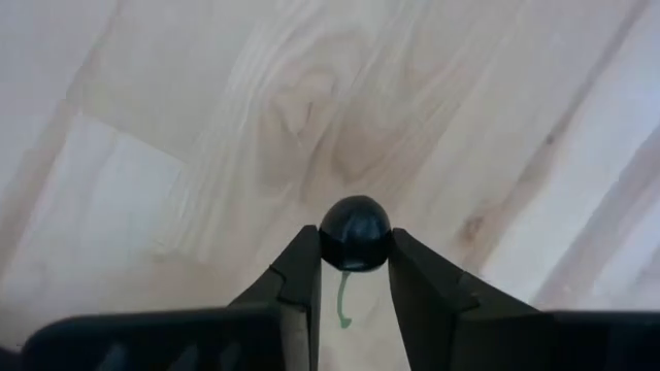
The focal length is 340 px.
Tell me the distance between the camera and the green stem at x=344, y=322.
[A] 10.0cm [B] 16.3cm [C] 3.8cm [D] 6.2cm
[B] 16.3cm
Quick one: depth of the small dark berry at x=355, y=232?
[A] 9.0cm [B] 4.4cm [C] 36.8cm [D] 18.2cm
[A] 9.0cm
Is pixel x=337, y=258 at a shallower depth than pixel x=229, y=253?
[A] No [B] Yes
[B] Yes
Camera-to-pixel x=84, y=205 range?
[A] 13.9cm [B] 20.1cm [C] 9.7cm
[A] 13.9cm
